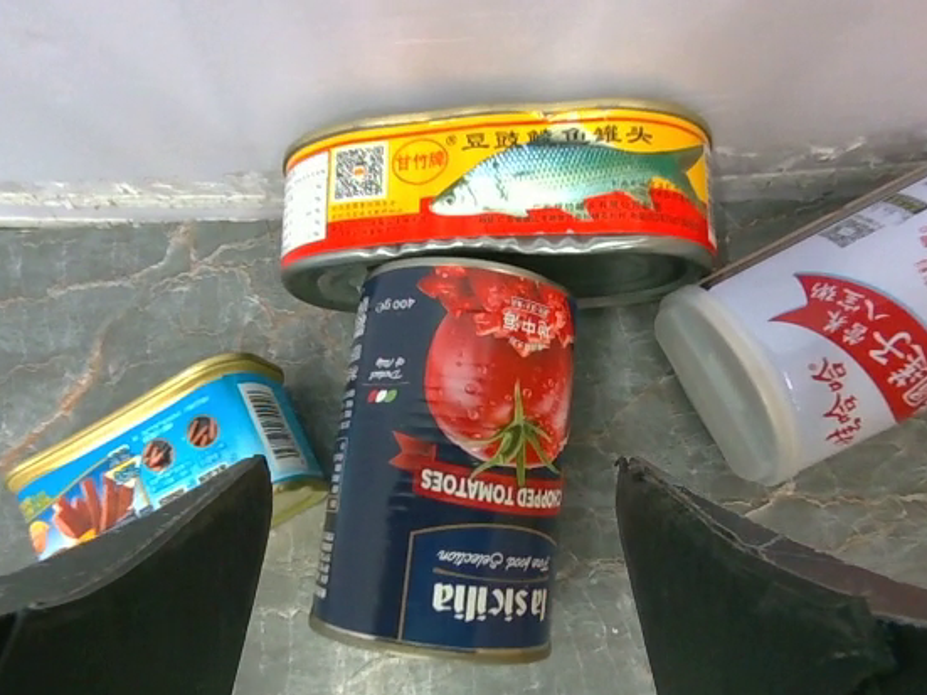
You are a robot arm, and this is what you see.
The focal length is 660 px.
Tell me whether the white-lidded can at pixel 847,327 is left or right of the oval can at pixel 589,192 in the image.
Answer: right
As the image shows it, is the labelled can at pixel 436,564 left or right of the oval can at pixel 589,192?
Answer: left
In the image, to move the labelled can at pixel 436,564 to the oval can at pixel 589,192, is the direction down or up?
Answer: up
